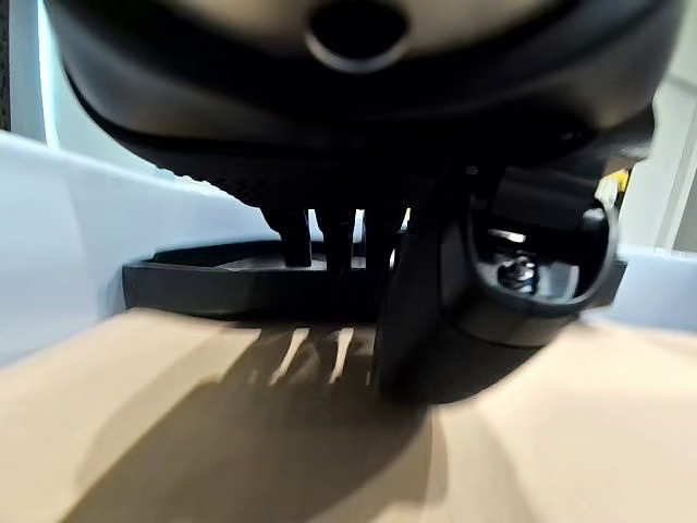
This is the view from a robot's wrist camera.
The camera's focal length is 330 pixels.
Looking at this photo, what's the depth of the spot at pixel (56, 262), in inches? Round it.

It's about 6 in away.

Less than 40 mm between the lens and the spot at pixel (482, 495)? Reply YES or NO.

NO

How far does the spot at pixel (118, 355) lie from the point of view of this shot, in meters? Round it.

0.14 m, roughly.

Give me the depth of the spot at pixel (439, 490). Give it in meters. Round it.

The depth is 0.08 m.

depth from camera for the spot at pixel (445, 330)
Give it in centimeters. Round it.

I'd estimate 6 cm.

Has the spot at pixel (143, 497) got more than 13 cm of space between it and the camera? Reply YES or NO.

NO

